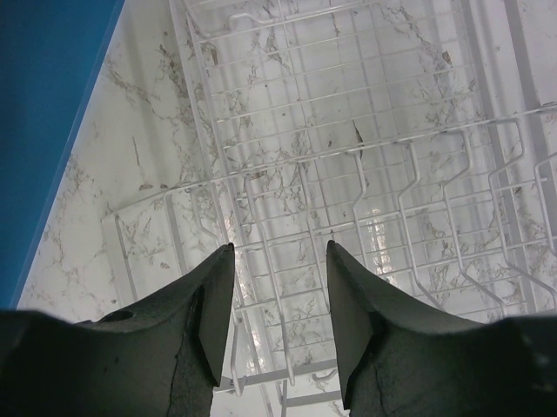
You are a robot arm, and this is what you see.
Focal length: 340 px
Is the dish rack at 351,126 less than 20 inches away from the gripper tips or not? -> Yep
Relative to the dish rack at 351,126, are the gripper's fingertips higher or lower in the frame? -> Lower
